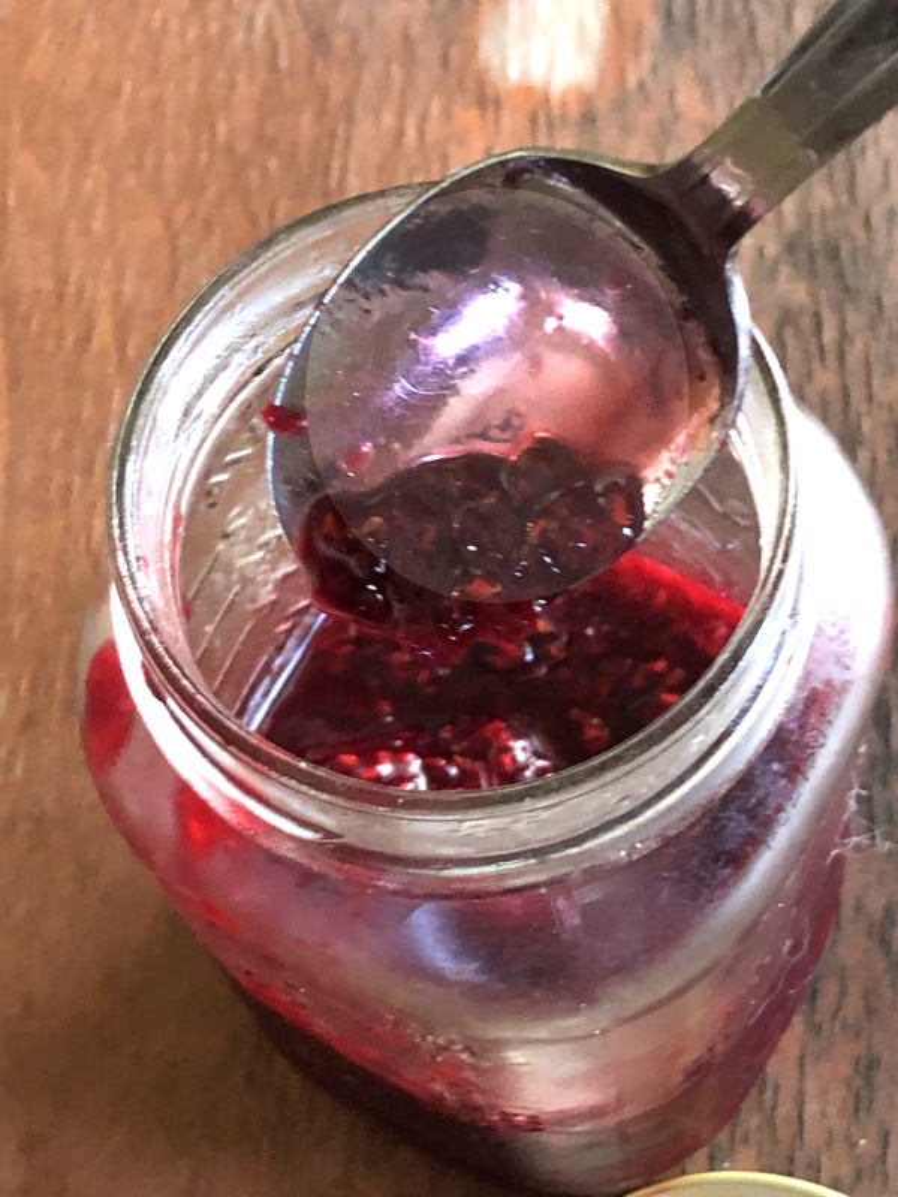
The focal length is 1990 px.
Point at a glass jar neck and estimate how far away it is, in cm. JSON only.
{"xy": [373, 810], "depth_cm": 20.6}
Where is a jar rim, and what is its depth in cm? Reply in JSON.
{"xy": [353, 795], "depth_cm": 20.6}
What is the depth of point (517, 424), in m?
0.237
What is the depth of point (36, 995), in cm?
27.7
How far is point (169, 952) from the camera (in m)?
0.280
